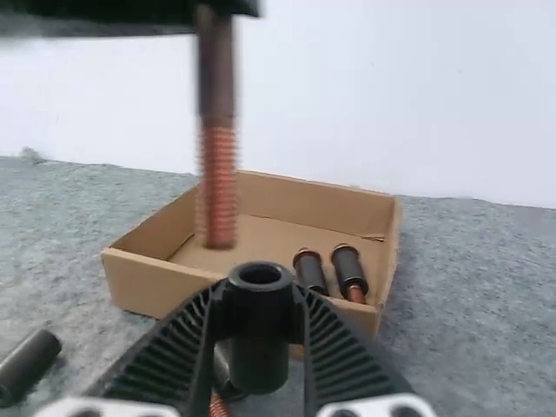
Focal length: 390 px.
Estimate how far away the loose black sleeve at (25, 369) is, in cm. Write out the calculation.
True span ≈ 2.0 cm
Endpoints: (8, 354), (38, 381)
Span in the image = √((38 − 8)² + (381 − 354)²) = 40 px
Depth = focal length × true span / span in the image = 390 × 2.0 / 40 = 19.5 cm
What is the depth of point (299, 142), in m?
0.417
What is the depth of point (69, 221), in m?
0.343
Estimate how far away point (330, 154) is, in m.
0.415
